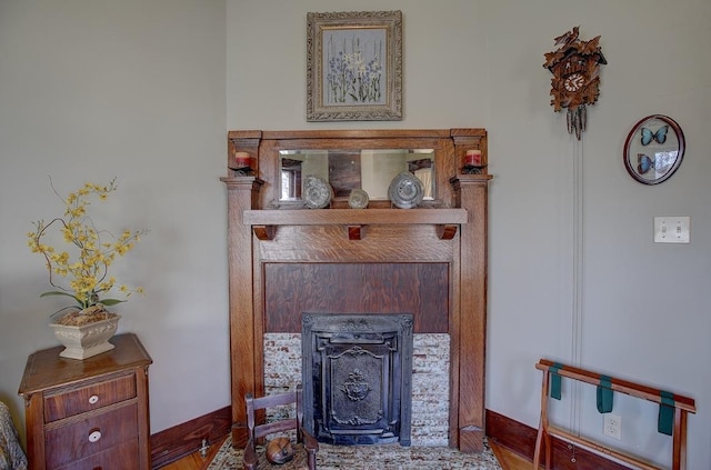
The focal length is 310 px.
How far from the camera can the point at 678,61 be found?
1476mm

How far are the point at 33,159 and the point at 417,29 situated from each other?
2.32m

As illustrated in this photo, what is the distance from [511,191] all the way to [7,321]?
2812 millimetres

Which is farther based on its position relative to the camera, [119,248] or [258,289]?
[258,289]

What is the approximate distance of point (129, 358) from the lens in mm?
1435

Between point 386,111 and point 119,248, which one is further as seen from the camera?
point 386,111

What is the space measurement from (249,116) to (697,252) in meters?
2.59

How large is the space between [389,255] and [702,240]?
151 cm

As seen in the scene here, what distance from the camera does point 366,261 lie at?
2.02 meters

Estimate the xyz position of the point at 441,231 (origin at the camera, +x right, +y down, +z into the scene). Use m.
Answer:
(0.55, -0.02, 1.96)

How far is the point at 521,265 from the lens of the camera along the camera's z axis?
1976mm

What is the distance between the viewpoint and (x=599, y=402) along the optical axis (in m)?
1.58

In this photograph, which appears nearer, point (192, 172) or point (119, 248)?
point (119, 248)

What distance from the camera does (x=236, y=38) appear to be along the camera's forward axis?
211 centimetres

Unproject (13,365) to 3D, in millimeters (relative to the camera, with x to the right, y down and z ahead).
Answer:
(-1632, 621, 1471)

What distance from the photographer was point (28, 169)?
151 cm

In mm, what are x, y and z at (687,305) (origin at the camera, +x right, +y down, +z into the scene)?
(1580, 333, 1467)

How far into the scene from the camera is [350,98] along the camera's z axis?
83.3 inches

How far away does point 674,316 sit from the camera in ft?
4.90

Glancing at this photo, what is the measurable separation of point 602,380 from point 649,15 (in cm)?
185

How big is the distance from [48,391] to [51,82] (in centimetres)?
147
